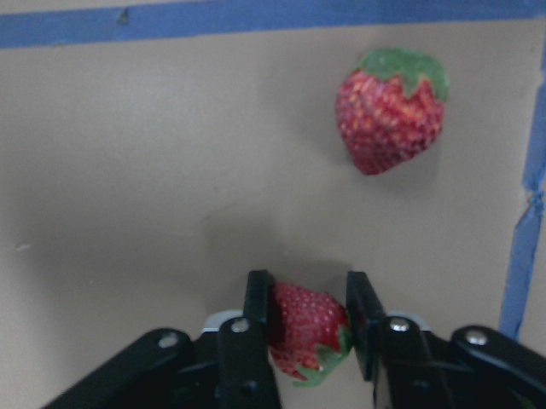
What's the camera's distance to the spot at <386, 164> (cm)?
About 11.7 cm
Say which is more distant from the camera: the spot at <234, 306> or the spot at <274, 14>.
The spot at <234, 306>
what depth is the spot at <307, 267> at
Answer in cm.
About 15.0 cm
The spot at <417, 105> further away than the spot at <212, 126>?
No
